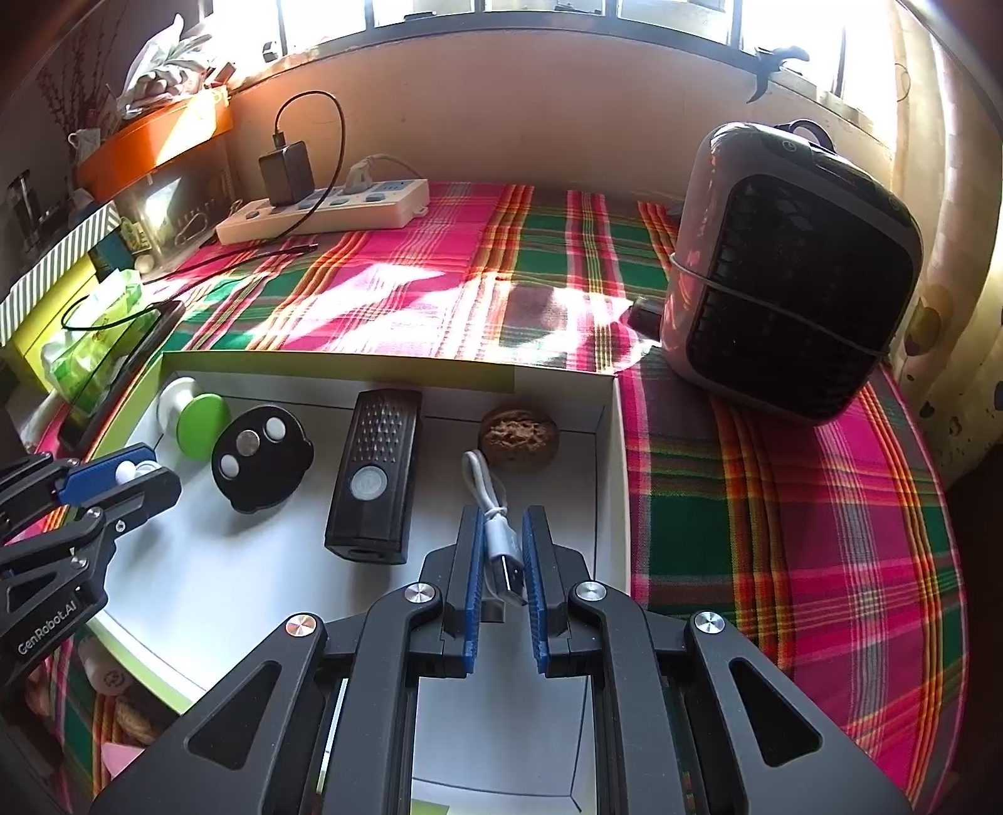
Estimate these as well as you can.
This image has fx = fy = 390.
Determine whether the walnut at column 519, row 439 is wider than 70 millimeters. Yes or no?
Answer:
no
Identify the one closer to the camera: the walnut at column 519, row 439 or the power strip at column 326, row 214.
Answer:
the walnut
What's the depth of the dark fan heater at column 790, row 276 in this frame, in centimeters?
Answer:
11.1 centimeters
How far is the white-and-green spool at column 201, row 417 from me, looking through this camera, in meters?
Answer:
0.141 meters
